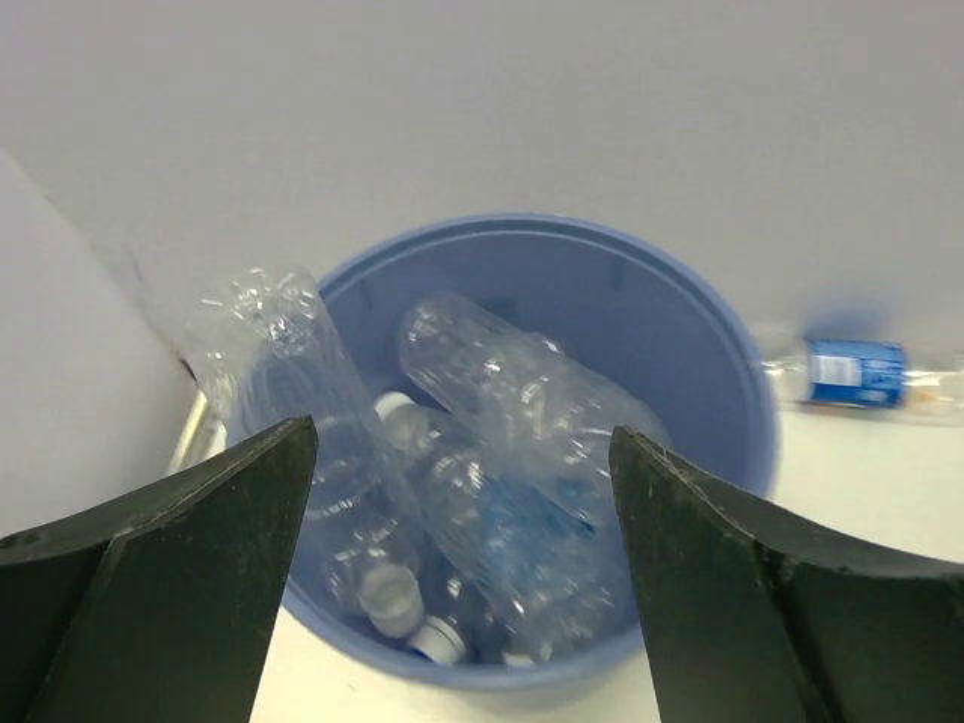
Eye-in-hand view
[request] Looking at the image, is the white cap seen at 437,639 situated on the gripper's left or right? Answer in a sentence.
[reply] Measured against the claw, the white cap seen at 437,639 lies left.
